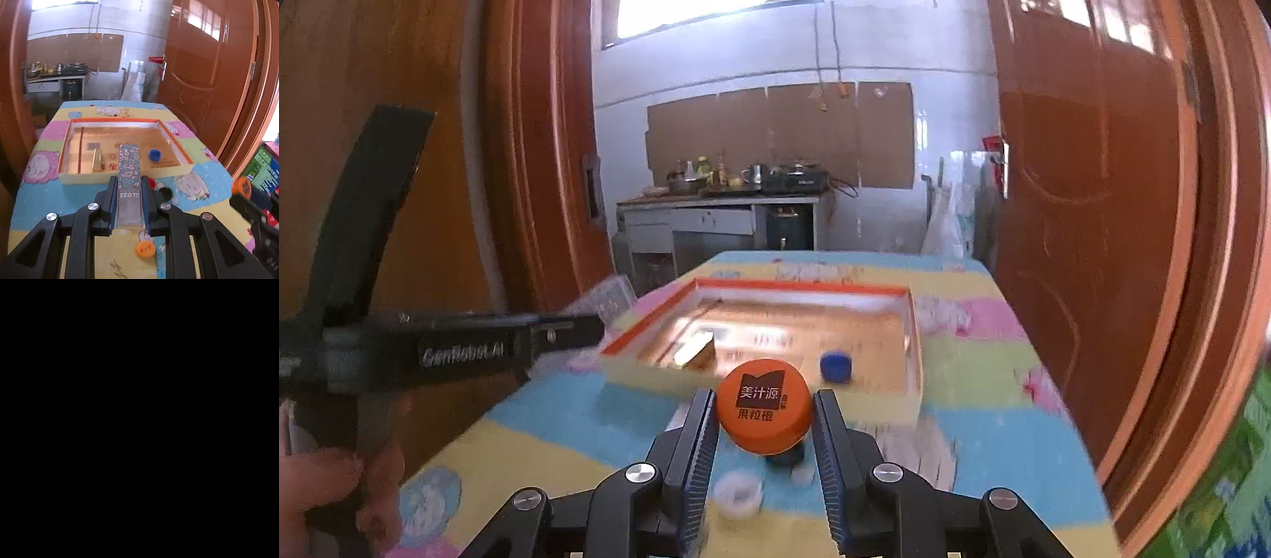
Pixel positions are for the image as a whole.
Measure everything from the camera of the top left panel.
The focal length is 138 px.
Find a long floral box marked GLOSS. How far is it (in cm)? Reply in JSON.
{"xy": [129, 165], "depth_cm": 12.2}
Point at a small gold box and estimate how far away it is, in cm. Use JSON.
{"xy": [98, 159], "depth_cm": 29.0}
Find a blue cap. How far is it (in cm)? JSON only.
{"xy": [155, 154], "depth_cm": 34.1}
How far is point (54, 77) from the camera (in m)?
1.379
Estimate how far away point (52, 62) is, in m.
1.643
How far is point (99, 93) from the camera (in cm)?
211.5
